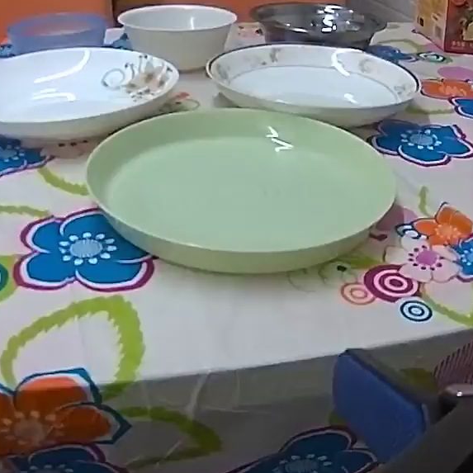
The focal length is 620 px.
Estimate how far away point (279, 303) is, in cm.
27.9
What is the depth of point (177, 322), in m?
0.270
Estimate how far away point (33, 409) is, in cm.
24.1
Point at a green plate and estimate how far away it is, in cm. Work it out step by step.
Position in the image: (243, 189)
Edges: (90, 191), (397, 191)
Apparent size = 397 − 90 = 307 px
Real size ≈ 17.9 cm
Distance = focal length × real size ÷ apparent size = 620 × 17.9 ÷ 307 = 36.1 cm
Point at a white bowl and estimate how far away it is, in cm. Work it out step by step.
Position in the image: (177, 32)
Edges: (127, 38), (228, 38)
Apparent size = 228 − 127 = 101 px
Real size ≈ 9.5 cm
Distance = focal length × real size ÷ apparent size = 620 × 9.5 ÷ 101 = 58.3 cm
